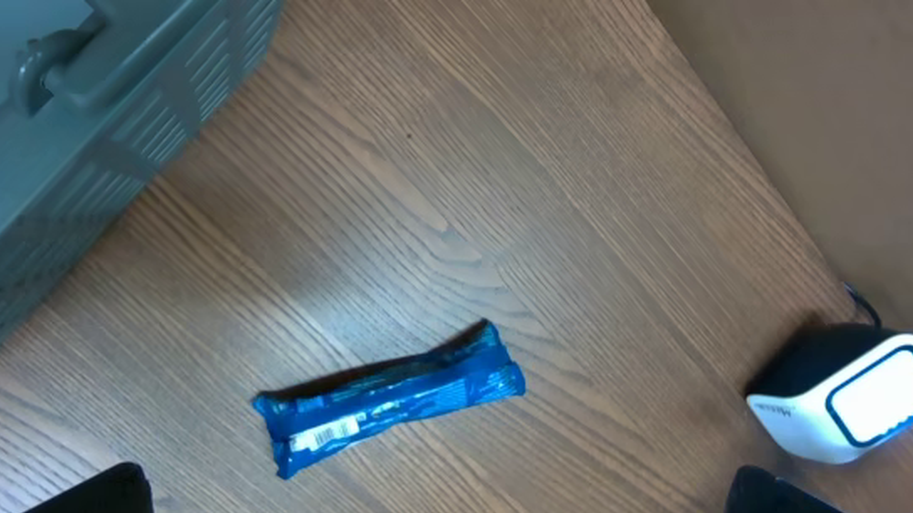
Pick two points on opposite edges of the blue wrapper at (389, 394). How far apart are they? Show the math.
Physical size: about 18.1 cm
Edge pixels: (271, 437), (506, 352)
Size in the image = sqrt((506 - 271)^2 + (437 - 352)^2) = 250 px
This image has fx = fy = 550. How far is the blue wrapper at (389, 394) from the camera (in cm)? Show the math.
Depth = focal length * physical size / size in the image = 550 * 18.1 / 250 = 39.8 cm
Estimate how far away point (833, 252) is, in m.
0.518
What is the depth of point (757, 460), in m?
0.532
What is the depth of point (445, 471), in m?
0.441
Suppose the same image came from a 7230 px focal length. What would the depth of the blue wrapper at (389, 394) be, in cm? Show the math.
Depth = focal length * physical size / size in the image = 7230 * 18.1 / 250 = 523.5 cm
